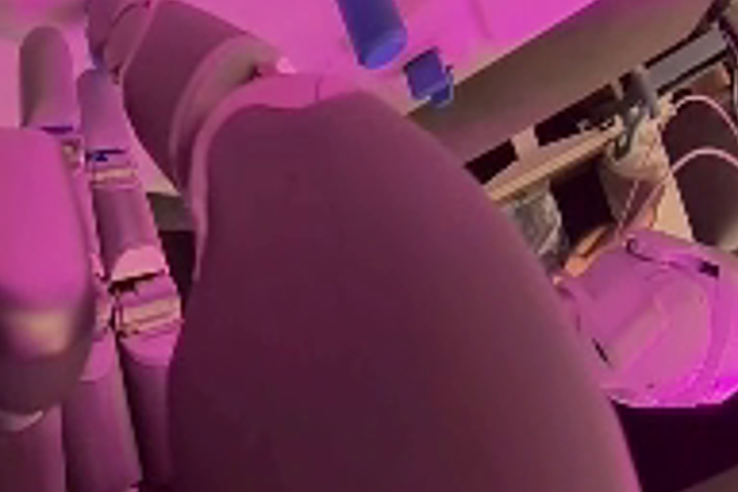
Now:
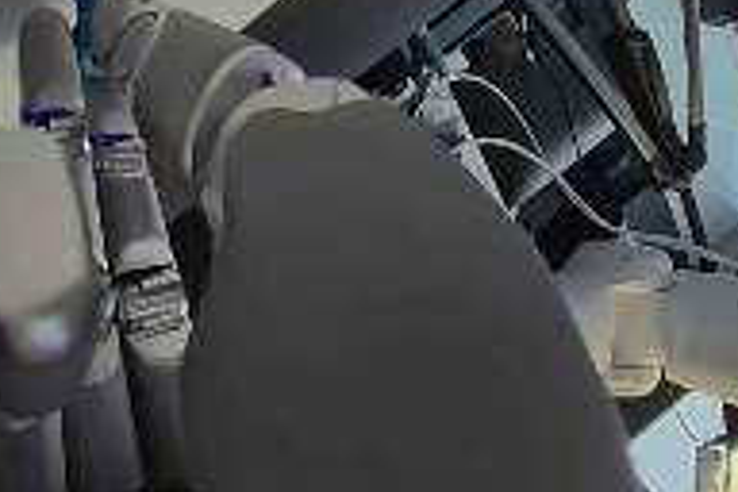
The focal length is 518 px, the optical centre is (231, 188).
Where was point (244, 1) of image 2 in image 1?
[582, 2]
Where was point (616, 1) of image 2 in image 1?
out of view
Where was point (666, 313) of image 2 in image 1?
out of view
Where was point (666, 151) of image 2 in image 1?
out of view
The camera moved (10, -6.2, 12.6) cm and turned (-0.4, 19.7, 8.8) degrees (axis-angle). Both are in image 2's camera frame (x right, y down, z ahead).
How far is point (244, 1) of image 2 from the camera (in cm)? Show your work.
Match in image 1: (582, 2)
Lens distortion: too large to triangulate
Depth by eye ≈ 22.7 cm
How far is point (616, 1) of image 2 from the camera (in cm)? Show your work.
Match in image 1: out of view, so can't triangulate
Depth by eye ≈ 55.1 cm
